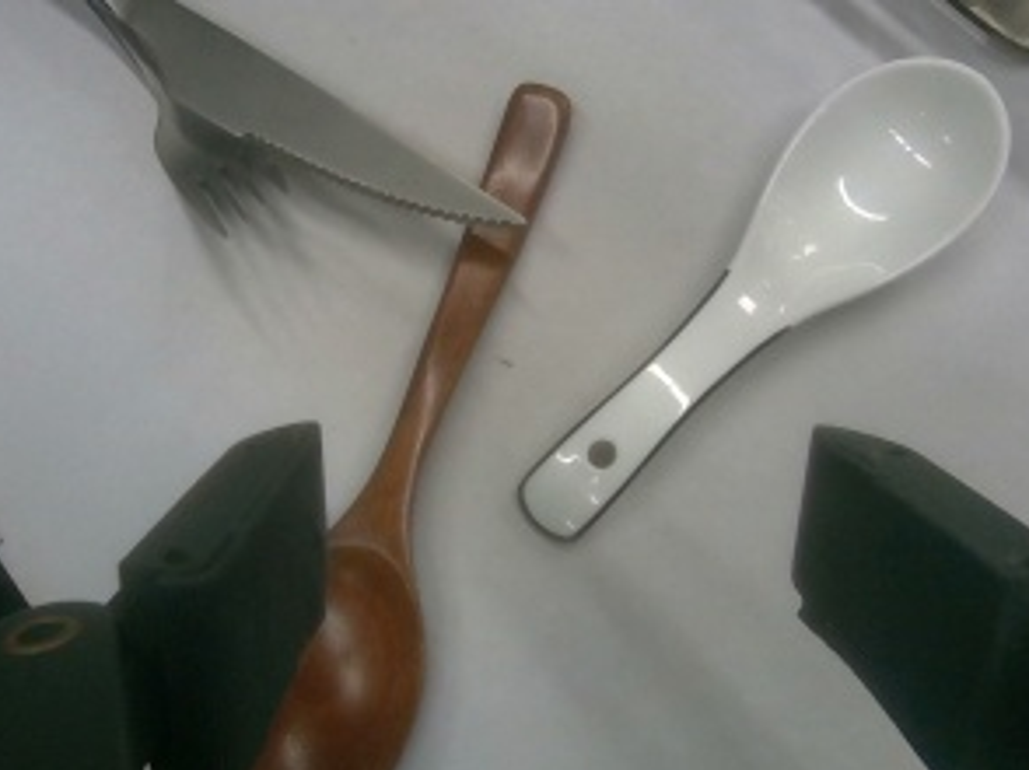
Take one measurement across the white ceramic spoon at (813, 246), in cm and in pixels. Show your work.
Real span ≈ 13.8 cm
Endpoints: (537, 523), (982, 77)
Apparent span = sqrt((982 - 537)^2 + (523 - 77)^2) = 630 px
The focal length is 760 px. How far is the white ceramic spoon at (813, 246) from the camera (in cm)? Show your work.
Depth = focal length * real span / apparent span = 760 * 13.8 / 630 = 16.6 cm
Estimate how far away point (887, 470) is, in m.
0.09
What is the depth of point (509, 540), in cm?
16.8
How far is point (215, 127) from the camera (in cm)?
18.2
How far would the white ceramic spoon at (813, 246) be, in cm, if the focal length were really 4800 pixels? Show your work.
Depth = focal length * real span / apparent span = 4800 * 13.8 / 630 = 105.1 cm
